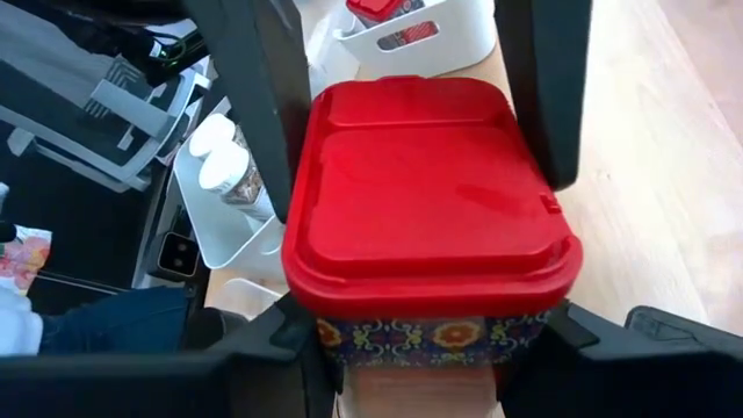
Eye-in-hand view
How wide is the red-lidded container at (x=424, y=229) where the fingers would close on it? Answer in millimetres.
Maybe 45mm.
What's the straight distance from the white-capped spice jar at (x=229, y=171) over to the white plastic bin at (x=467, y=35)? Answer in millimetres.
Around 231mm.
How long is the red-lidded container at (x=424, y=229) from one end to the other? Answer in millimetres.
Probably 65mm.
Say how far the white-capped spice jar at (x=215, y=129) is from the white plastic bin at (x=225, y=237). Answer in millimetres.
Somewhere around 102mm.
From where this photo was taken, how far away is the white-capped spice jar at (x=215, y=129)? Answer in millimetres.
Around 338mm.
